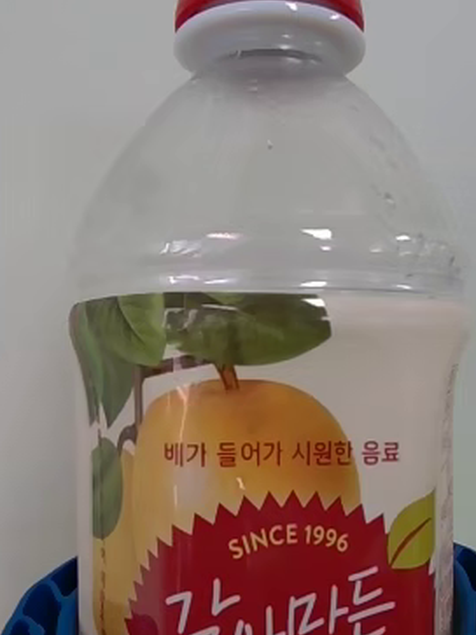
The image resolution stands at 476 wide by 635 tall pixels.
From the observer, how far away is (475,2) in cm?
34.3

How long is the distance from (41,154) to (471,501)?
0.294 m

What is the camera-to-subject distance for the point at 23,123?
294mm

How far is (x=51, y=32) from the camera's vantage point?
0.980 ft

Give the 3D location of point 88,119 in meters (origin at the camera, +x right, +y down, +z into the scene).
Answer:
(-0.063, -0.084, 0.301)

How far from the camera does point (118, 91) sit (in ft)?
0.998

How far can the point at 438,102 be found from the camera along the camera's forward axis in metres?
0.343

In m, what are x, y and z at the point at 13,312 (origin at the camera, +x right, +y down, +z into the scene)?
(-0.094, -0.002, 0.297)

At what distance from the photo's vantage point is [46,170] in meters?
0.294

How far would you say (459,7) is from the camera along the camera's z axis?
0.342 metres

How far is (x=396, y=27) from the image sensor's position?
1.108 ft

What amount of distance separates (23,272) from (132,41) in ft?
0.360

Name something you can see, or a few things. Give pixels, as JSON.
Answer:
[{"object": "bottle", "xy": [275, 492]}]

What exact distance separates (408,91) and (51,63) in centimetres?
16.8
